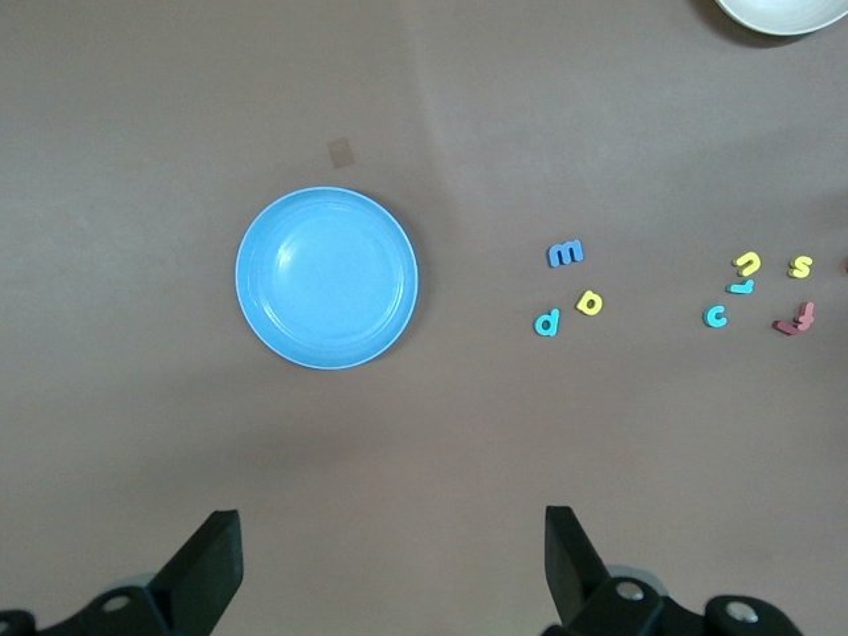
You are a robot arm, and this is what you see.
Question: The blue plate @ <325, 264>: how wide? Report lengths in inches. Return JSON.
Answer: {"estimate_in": 7.7}

